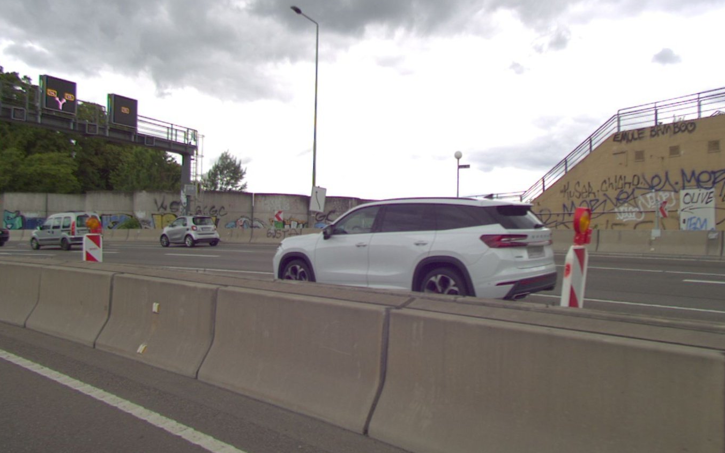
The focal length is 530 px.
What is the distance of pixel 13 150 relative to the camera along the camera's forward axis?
163ft

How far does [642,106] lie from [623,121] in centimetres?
101

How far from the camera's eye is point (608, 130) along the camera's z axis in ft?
70.5

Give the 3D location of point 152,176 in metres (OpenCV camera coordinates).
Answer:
(-19.49, -4.58, 49.83)

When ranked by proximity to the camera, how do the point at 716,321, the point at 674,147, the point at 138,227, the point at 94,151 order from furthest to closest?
the point at 94,151 → the point at 138,227 → the point at 674,147 → the point at 716,321

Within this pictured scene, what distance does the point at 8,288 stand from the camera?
8.00 metres

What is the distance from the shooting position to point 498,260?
6.34m

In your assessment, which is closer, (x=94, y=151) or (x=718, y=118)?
(x=718, y=118)

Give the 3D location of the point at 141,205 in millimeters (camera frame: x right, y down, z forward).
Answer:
(-16801, -1599, 40915)

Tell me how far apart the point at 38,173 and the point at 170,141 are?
20.5 metres

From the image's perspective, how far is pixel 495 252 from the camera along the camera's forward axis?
6392 mm

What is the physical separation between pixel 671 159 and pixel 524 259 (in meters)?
15.9

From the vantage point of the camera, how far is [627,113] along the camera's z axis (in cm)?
2057

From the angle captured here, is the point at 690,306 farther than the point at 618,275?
Yes

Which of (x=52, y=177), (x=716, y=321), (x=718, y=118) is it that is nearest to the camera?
(x=716, y=321)

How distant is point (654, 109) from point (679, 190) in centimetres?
313

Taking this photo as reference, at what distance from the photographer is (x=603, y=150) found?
2135 centimetres

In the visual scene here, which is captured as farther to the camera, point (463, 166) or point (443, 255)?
point (463, 166)

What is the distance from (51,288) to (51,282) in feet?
0.25

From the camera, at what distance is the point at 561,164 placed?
23.4 meters

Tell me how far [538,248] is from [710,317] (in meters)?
2.92

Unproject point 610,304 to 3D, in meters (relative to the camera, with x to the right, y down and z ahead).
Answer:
(2.69, 0.82, 5.80)

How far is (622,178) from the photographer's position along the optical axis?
20524 mm
